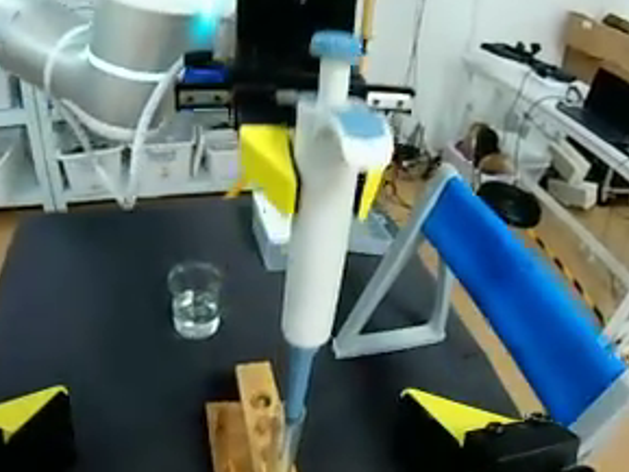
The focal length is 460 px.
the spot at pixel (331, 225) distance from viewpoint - 0.18 metres.
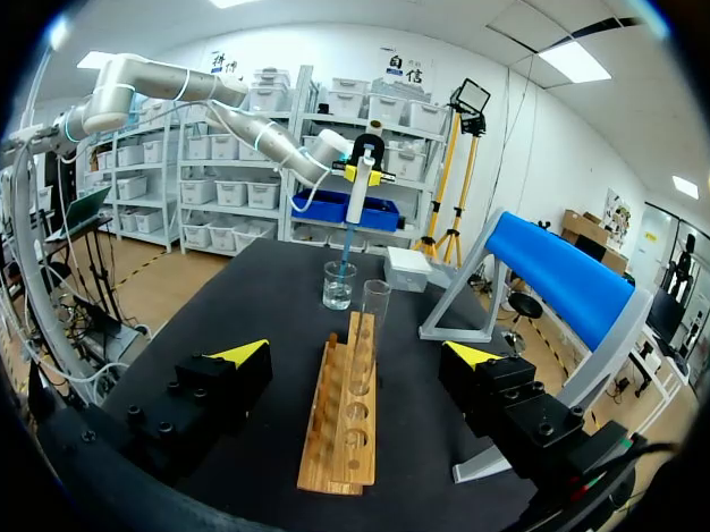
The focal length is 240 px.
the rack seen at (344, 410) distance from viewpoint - 0.20 metres.
